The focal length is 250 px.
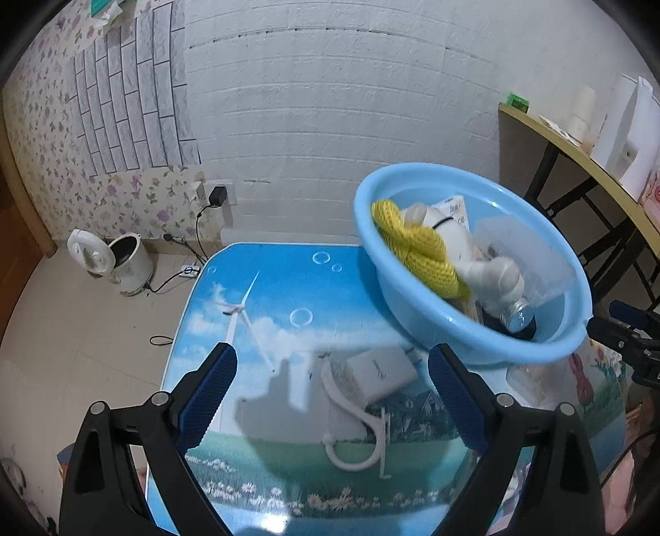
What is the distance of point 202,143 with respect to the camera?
2.088 ft

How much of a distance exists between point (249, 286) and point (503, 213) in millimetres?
317

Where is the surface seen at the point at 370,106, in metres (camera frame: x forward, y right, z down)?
(0.549, 0.102, -0.441)

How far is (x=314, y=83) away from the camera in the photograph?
509mm

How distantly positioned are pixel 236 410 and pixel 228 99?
72.7 centimetres

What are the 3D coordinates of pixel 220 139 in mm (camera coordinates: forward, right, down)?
(629, -333, -408)

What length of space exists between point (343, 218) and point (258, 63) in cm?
56.6

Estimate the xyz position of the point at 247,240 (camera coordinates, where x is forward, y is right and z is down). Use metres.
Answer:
(0.940, -0.324, -0.133)

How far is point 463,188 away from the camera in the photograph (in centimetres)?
27.6

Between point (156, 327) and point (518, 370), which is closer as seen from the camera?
point (518, 370)

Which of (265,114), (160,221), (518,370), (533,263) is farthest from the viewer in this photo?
(160,221)

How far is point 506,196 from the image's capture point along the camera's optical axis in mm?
253

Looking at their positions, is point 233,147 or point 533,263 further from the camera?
point 233,147

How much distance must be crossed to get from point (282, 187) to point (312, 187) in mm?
94

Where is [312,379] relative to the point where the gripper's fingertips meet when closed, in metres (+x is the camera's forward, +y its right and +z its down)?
(0.062, -0.015, 0.050)

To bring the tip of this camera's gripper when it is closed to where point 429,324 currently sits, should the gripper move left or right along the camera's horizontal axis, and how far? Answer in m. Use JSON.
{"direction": "right", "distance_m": 0.071}

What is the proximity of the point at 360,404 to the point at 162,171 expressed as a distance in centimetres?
94.2

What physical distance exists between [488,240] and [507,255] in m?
0.023

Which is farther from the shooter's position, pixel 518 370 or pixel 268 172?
pixel 268 172

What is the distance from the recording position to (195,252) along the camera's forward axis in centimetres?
98.8

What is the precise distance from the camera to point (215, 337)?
0.212m

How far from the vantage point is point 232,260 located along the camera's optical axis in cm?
27.8

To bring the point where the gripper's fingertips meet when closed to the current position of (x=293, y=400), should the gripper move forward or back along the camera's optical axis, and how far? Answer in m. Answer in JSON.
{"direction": "forward", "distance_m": 0.049}

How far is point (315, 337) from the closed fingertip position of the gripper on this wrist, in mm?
92

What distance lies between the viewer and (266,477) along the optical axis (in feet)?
0.442

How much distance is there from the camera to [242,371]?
7.58 inches

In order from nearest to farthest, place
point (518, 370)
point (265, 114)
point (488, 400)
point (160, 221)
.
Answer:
point (488, 400), point (518, 370), point (265, 114), point (160, 221)
